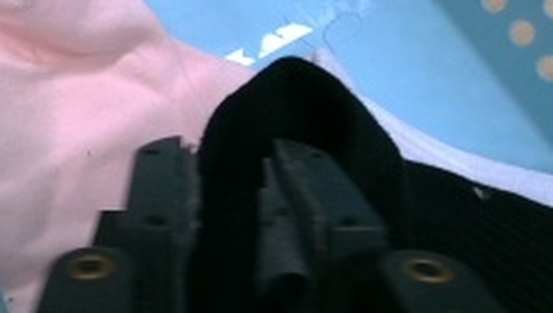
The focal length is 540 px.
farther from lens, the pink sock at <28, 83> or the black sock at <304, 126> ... The pink sock
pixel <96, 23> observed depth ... 0.157 m
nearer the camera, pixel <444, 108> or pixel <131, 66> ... Pixel <131, 66>
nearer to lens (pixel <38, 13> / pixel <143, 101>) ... Pixel <38, 13>
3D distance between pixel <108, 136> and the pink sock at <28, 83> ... 0.028 m
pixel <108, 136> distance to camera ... 0.160 m
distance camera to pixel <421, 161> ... 0.185 m
